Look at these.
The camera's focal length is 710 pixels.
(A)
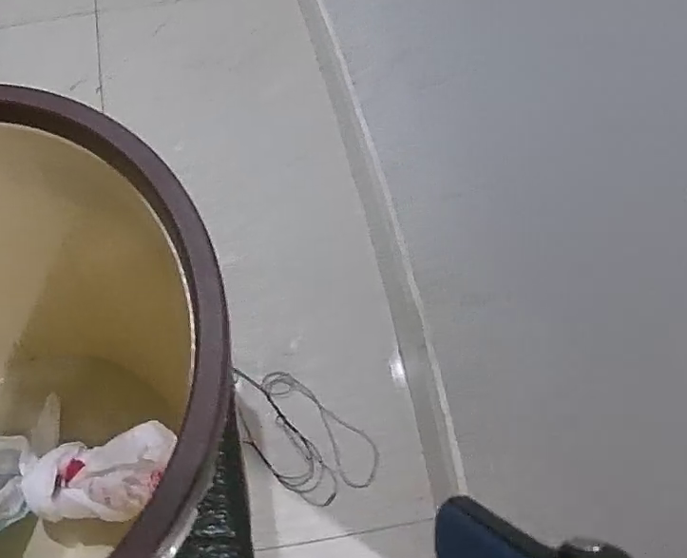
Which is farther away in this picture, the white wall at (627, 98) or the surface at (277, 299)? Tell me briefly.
My answer is the surface at (277, 299).

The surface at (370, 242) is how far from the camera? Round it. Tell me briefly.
That's 34 in.

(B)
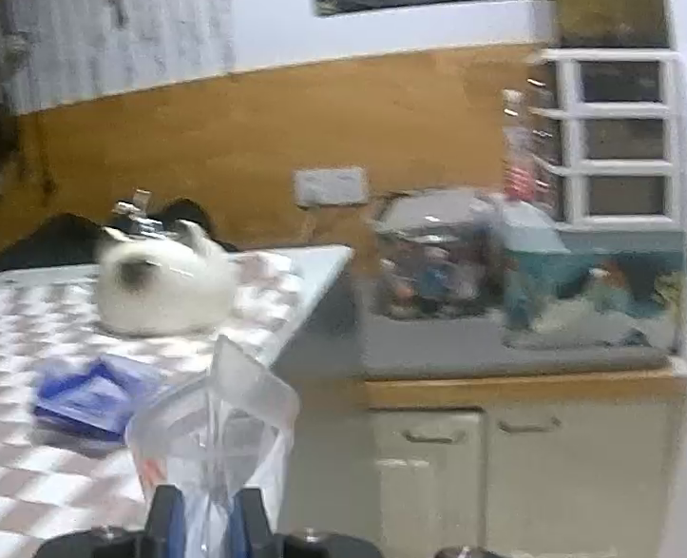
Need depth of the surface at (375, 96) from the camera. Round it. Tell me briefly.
Approximately 65 in.

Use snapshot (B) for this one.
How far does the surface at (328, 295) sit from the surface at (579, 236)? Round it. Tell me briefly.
Roughly 19 in in a straight line.

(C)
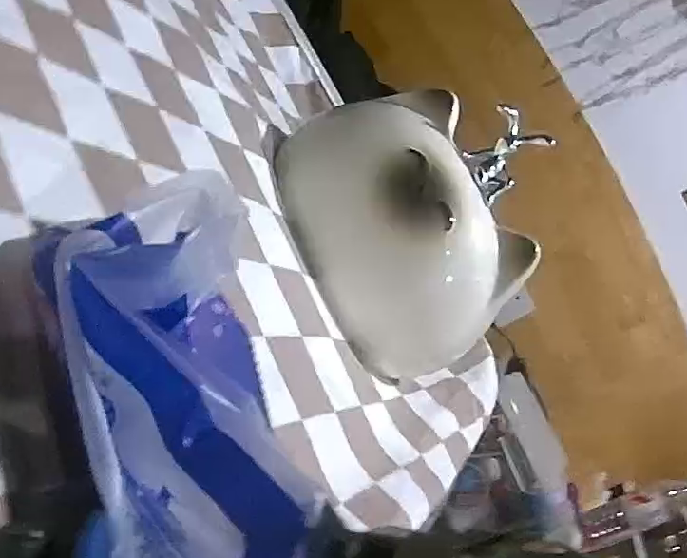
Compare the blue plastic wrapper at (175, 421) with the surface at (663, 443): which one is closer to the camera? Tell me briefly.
The blue plastic wrapper at (175, 421) is closest.

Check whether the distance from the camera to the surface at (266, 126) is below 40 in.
yes

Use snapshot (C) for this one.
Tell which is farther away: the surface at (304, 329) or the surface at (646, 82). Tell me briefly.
The surface at (646, 82), it's more distant.

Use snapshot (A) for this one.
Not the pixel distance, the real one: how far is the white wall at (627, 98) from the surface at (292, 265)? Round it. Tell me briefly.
Estimated: 20 in.

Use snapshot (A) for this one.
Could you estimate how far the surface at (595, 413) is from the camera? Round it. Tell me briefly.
The depth is 18 in.

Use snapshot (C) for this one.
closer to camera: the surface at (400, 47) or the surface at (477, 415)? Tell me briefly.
Should be the surface at (477, 415).

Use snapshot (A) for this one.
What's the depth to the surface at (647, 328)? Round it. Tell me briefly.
Maybe 15 in.

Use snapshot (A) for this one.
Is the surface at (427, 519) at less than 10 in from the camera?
no

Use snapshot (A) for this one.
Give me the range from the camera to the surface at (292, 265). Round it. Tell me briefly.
32 in or so.

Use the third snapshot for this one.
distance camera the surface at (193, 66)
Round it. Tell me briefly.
15 in.

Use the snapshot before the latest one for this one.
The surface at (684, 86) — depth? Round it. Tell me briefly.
The surface at (684, 86) sits about 40 in away.

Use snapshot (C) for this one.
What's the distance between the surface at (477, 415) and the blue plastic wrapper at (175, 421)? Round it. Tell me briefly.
Straight line: 16 in.

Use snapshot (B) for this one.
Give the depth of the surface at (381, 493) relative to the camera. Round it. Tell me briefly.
Depth: 48 in.

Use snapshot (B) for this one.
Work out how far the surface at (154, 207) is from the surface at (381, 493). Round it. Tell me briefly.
39 in or so.

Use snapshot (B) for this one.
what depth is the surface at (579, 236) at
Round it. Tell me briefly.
I'd say 44 in.

